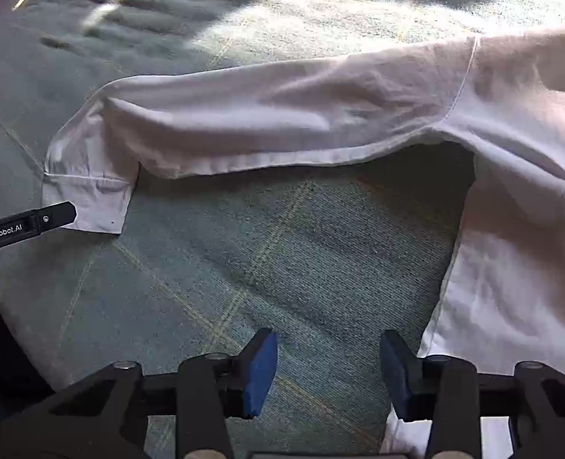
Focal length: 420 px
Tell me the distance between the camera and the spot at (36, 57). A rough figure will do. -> Around 21 inches
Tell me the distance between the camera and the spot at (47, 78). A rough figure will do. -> Around 20 inches
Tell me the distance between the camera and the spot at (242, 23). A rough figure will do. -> Around 15 inches
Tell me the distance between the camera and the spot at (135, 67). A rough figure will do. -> Around 17 inches
